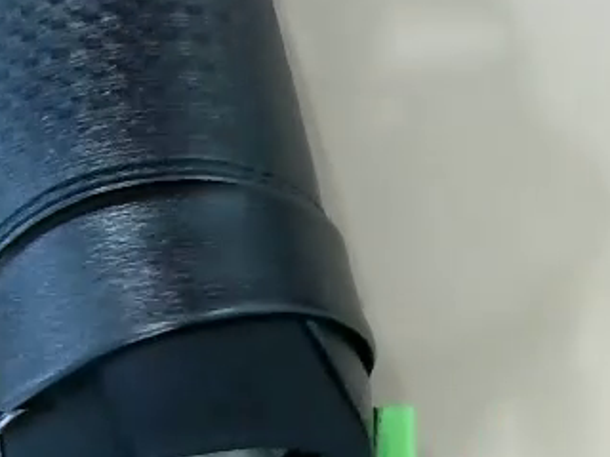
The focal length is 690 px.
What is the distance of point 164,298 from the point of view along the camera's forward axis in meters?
0.100

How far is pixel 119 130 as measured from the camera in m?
0.108

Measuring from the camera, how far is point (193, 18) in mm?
117

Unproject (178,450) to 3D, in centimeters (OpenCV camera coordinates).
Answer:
(-1.9, 3.2, 9.5)

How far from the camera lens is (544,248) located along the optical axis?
7.56 inches

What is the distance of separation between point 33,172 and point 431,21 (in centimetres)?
11.2

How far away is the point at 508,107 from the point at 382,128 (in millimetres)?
35

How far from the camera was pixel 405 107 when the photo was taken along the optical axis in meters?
0.181

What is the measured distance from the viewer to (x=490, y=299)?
0.642 ft

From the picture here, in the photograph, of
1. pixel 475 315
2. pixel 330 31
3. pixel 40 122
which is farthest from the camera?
pixel 475 315

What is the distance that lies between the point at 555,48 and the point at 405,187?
5.7cm

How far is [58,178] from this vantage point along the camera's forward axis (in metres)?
0.106

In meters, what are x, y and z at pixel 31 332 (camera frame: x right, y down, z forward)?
(-0.043, 0.016, 0.102)

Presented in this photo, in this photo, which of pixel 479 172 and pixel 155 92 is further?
pixel 479 172

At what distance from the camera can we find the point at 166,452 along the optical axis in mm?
95

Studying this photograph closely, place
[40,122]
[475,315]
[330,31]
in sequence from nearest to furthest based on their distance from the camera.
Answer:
1. [40,122]
2. [330,31]
3. [475,315]

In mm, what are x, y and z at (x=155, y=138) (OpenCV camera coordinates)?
(-24, -14, 109)

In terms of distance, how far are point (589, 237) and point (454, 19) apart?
2.93 inches

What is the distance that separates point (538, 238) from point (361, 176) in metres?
0.055

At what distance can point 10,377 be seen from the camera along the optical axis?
102 millimetres

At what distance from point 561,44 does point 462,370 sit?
0.100m

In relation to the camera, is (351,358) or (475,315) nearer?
(351,358)
